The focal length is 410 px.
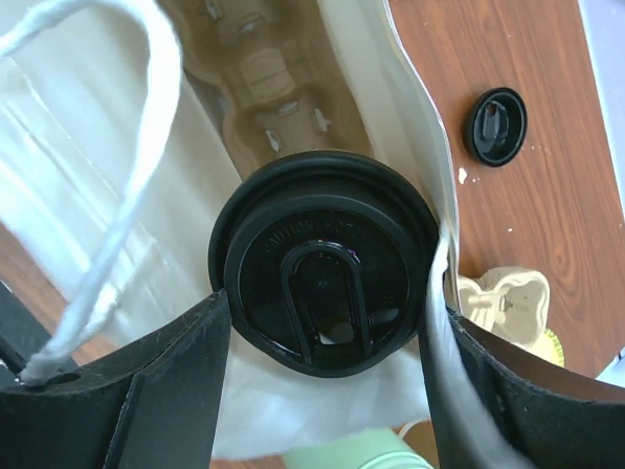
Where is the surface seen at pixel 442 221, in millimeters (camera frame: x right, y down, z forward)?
(43, -4, 135)

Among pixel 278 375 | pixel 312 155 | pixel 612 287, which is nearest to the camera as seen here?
pixel 312 155

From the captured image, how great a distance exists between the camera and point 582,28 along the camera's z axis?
530 millimetres

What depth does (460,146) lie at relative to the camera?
480mm

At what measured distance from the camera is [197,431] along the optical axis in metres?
0.104

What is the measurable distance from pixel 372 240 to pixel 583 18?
0.590m

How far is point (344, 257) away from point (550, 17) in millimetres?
542

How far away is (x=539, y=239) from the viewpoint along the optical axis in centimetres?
55.9

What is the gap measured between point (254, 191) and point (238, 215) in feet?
0.034

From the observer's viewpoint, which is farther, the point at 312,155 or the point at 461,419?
the point at 312,155

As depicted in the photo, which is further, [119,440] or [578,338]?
[578,338]

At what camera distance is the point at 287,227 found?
137mm

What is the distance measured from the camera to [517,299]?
1.644 feet

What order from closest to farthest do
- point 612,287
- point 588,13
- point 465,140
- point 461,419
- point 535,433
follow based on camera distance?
1. point 535,433
2. point 461,419
3. point 465,140
4. point 588,13
5. point 612,287

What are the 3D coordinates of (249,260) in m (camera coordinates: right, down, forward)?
(-0.021, 0.009, 0.141)

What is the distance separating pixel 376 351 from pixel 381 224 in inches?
1.87

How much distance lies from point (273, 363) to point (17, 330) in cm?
27.7

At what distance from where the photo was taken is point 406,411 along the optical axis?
0.150 metres

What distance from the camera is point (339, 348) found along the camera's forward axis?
0.151 metres

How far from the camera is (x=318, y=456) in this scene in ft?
1.166

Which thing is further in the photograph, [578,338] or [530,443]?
[578,338]

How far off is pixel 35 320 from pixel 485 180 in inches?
19.25

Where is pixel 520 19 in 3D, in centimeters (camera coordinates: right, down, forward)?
(25.0, -25.8, 48.6)
